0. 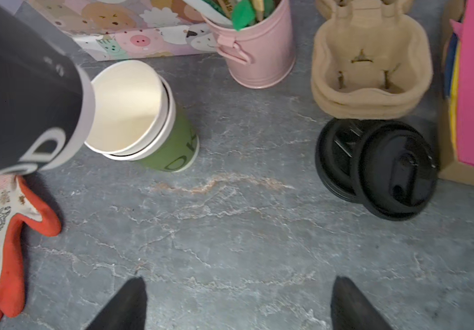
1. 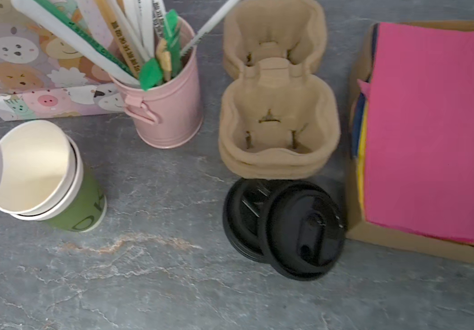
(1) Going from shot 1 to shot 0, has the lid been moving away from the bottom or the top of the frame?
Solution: The bottom.
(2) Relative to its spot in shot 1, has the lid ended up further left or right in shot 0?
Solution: Right.
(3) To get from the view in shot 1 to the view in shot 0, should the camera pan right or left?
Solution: Left.
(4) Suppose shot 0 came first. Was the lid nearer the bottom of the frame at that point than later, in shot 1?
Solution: No.
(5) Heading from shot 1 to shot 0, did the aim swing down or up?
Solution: Down.
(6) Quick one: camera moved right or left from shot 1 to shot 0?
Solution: Left.
